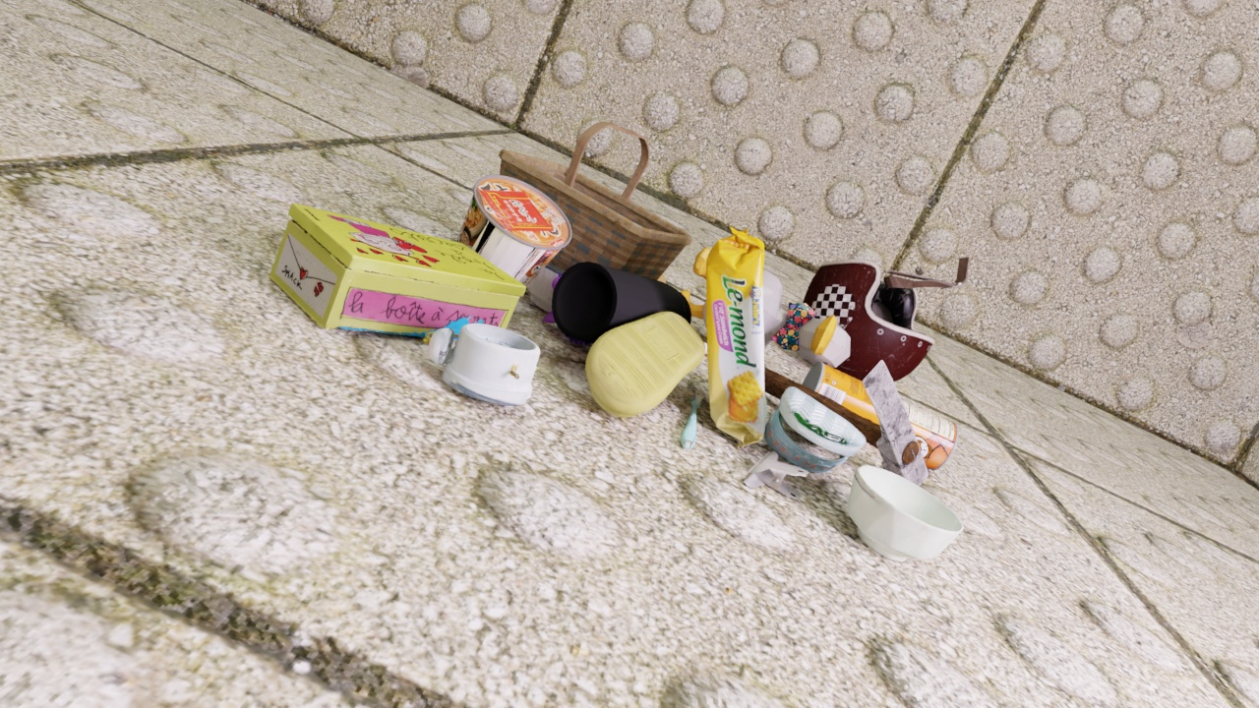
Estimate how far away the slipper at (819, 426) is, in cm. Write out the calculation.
Opposite edges: (783, 393), (865, 445)
Physical size across the view ≈ 11.3 cm
Apparent size = √((865 − 783)² + (445 − 393)²) = 97 px
Focal length ≈ 900 px
Depth = focal length × physical size / apparent size = 900 × 11.3 / 97 = 104.8 cm
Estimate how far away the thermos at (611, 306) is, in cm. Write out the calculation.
Opposite edges: (554, 322), (679, 292)
Physical size across the view ≈ 15.1 cm
Apparent size = √((679 − 554)² + (322 − 292)²) = 129 px
Depth = focal length × physical size / apparent size = 900 × 15.1 / 129 = 105.3 cm
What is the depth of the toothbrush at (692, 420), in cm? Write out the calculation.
Opposite edges: (695, 394), (687, 449)
Physical size across the view ≈ 6.3 cm
Apparent size = √((695 − 687)² + (449 − 394)²) = 56 px
Depth = focal length × physical size / apparent size = 900 × 6.3 / 56 = 101.2 cm
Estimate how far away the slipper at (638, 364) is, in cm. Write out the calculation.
Opposite edges: (600, 407), (687, 321)
Physical size across the view ≈ 13.1 cm
Apparent size = √((687 − 600)² + (407 − 321)²) = 122 px
Depth = focal length × physical size / apparent size = 900 × 13.1 / 122 = 96.6 cm
